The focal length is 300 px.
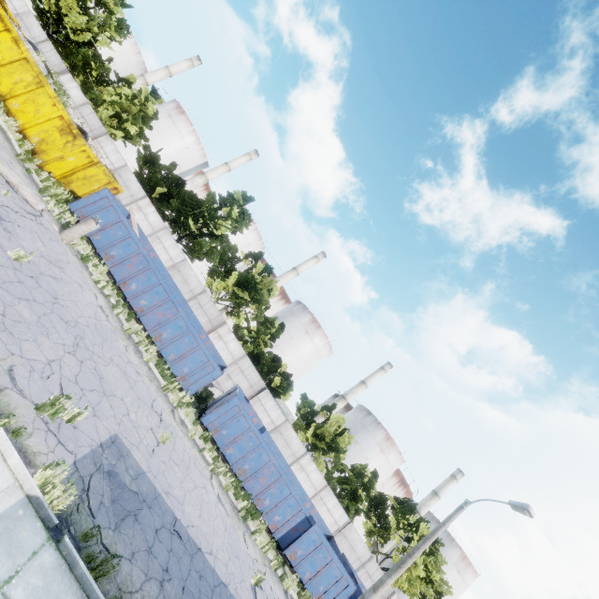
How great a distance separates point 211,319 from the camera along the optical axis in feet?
74.3

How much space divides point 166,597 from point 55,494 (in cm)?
347

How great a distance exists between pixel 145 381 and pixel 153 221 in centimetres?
1530

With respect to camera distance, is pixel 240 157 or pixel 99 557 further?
pixel 240 157

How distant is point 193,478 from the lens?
10820 millimetres

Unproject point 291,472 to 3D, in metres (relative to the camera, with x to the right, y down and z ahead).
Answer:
(-0.52, 11.36, 19.70)

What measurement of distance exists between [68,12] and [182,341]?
1179 inches

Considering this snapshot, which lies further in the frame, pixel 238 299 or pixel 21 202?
pixel 238 299

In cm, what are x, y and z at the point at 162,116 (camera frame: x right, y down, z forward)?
(-2509, -3349, 5481)

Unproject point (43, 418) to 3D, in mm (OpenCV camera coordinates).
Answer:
(-5035, 2347, 5891)

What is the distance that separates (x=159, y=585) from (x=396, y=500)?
3080 cm

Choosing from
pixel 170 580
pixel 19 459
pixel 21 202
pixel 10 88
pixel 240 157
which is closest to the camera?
pixel 19 459

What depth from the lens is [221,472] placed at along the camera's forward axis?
13773mm

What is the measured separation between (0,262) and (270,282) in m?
20.8

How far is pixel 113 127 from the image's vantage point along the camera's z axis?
24562mm

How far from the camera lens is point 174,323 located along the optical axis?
15672mm

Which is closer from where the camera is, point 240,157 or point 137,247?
point 137,247

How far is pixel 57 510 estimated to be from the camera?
5.05m

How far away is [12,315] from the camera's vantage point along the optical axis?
6863mm

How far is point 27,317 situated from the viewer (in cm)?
733

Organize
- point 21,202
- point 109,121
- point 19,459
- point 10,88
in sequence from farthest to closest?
point 109,121, point 10,88, point 21,202, point 19,459

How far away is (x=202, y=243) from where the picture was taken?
26938mm

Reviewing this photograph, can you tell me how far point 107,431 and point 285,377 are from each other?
1992 centimetres
